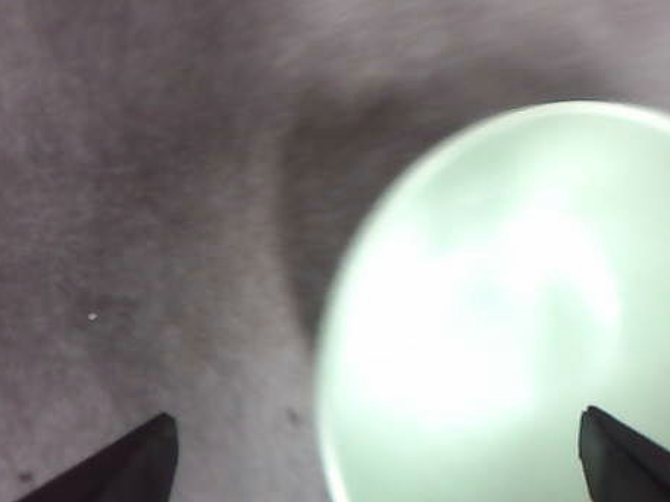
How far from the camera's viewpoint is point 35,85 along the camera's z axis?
7.41 inches

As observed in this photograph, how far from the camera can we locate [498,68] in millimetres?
207

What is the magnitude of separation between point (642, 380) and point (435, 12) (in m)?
0.128

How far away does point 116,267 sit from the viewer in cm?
19.1

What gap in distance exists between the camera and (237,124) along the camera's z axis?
196 millimetres

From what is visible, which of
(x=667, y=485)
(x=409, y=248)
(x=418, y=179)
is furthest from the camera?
(x=409, y=248)

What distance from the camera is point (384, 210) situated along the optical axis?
0.148 meters

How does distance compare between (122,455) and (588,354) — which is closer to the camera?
(122,455)

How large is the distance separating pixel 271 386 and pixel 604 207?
0.109m

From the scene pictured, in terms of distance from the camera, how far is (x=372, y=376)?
0.172 metres

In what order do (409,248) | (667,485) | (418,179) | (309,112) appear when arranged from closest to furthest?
(667,485)
(418,179)
(409,248)
(309,112)

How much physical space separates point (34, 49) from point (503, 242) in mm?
140

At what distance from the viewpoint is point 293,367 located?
198mm

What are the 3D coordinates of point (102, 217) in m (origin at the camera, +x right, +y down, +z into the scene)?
(-0.064, -0.009, 0.190)

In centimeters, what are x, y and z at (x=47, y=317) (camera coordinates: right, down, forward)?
(-7.8, 1.8, 18.9)

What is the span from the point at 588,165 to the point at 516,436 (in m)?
0.083

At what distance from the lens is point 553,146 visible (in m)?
0.164

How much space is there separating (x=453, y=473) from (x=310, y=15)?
139mm

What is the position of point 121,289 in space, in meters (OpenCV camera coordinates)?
(-0.059, 0.011, 0.191)

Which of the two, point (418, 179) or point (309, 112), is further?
point (309, 112)

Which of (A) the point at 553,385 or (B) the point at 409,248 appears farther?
(A) the point at 553,385

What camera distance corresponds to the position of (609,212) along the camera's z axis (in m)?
0.186

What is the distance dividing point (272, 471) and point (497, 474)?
66 millimetres
